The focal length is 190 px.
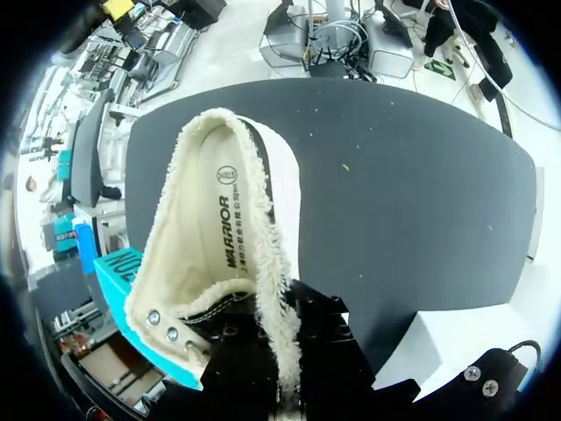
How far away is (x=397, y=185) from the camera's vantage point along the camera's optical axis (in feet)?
0.778

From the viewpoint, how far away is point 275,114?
0.267 metres

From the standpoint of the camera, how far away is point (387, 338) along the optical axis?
0.896ft

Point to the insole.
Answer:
(223, 238)

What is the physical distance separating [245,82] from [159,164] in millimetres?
266

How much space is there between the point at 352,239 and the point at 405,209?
0.313ft

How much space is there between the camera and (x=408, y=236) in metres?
0.243

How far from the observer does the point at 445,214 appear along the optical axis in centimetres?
21.8

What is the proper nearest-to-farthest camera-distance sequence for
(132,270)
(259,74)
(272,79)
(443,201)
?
(443,201)
(272,79)
(132,270)
(259,74)

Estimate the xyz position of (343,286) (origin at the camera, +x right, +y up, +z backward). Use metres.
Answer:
(0.095, -0.117, -0.283)

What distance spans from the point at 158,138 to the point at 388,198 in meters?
0.502

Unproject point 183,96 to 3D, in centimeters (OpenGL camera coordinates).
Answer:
(-83.7, 97.8, -110.8)

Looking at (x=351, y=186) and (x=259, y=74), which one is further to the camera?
(x=259, y=74)

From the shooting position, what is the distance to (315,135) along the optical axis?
25.7cm

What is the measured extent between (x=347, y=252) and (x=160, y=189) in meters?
0.413

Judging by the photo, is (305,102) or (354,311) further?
(354,311)

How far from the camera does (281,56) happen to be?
0.702m

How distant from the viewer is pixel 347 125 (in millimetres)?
242
